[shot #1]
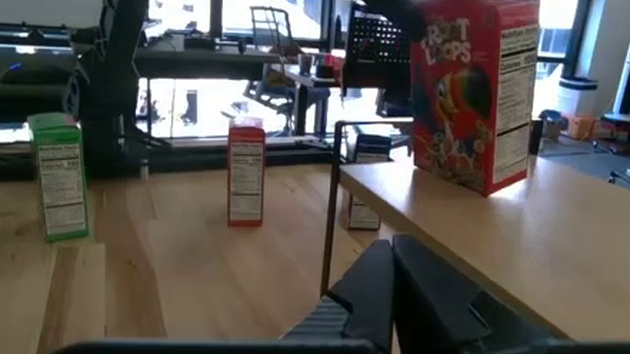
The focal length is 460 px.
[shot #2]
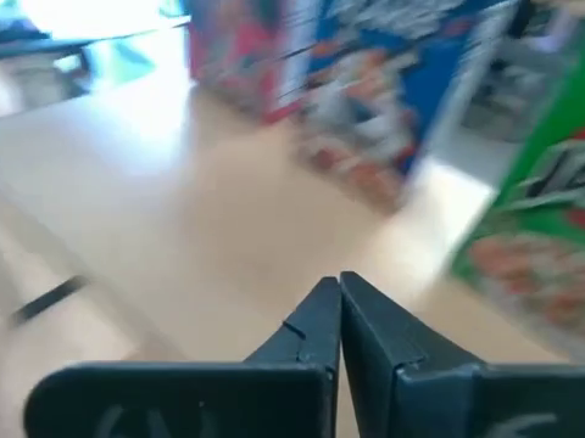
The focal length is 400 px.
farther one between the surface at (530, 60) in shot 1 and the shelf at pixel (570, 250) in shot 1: the surface at (530, 60) in shot 1
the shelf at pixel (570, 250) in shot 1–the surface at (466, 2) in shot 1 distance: 15.6 cm
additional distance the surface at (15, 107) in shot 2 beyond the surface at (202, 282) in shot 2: 31.8 cm
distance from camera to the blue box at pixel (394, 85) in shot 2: 17.0 cm
